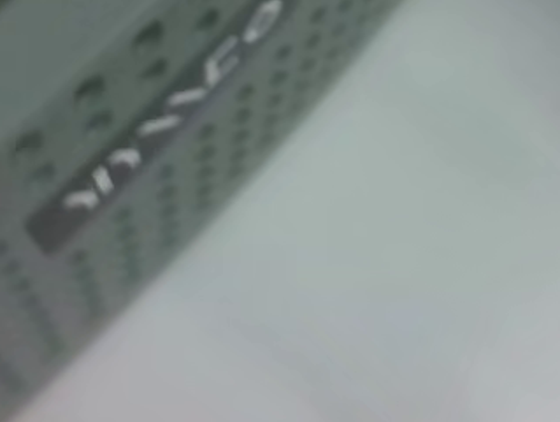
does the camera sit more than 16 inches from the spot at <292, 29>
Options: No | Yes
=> No
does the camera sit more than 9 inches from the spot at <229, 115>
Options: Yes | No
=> No
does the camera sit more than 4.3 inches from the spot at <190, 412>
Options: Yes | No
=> Yes
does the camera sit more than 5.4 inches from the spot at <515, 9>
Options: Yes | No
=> Yes
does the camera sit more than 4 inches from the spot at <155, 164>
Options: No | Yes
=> Yes
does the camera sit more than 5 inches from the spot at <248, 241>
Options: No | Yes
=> Yes
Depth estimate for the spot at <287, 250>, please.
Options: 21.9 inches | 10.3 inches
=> 10.3 inches
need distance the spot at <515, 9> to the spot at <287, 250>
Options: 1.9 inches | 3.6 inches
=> 3.6 inches
